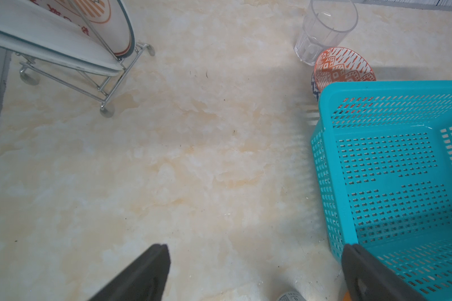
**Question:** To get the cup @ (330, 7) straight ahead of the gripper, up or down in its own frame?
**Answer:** It's up in the gripper's frame.

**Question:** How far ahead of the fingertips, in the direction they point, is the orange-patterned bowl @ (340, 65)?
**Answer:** Approx. 29.3 cm.

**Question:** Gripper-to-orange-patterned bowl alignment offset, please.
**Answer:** Shift 16.2 cm right and 4.8 cm up.

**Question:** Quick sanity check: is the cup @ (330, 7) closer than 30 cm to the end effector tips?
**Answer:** No

